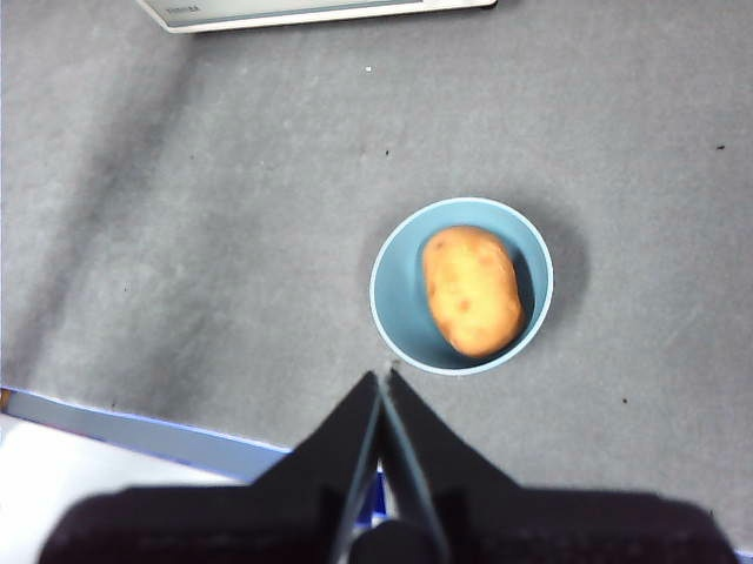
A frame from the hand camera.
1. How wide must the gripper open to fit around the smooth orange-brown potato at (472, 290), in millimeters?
59 millimeters.
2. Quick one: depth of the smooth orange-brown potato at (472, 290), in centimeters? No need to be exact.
34 centimeters.
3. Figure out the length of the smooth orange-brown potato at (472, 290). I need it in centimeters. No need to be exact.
9 centimeters.
